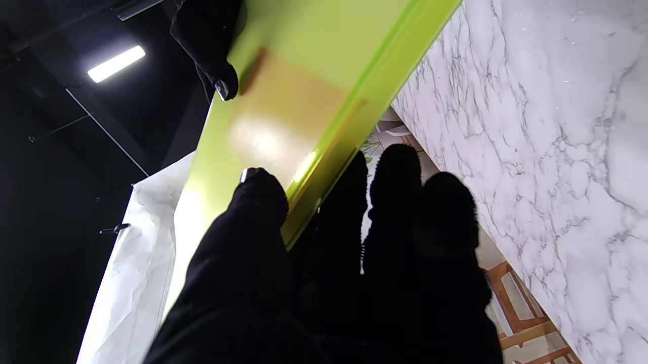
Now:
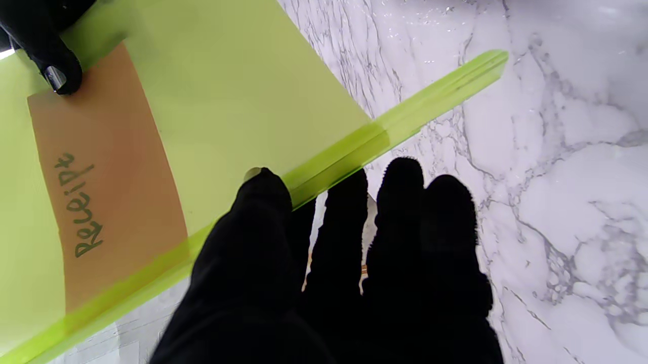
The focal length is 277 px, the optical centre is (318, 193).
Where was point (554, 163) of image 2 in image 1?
out of view
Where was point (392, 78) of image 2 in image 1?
[516, 91]
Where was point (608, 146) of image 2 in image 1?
out of view
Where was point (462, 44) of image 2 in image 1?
[618, 71]
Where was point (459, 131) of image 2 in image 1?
[598, 158]
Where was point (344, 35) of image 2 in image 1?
[461, 42]
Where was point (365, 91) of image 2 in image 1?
[477, 100]
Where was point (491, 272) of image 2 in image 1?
[614, 308]
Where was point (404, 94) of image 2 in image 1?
[529, 110]
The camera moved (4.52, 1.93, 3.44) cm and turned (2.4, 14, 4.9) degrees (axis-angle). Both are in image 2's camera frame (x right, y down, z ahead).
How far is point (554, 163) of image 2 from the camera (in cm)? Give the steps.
In image 1: out of view, so can't triangulate
Depth ≈ 18.3 cm
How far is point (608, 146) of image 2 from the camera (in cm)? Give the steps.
In image 1: out of view, so can't triangulate
Depth ≈ 14.9 cm
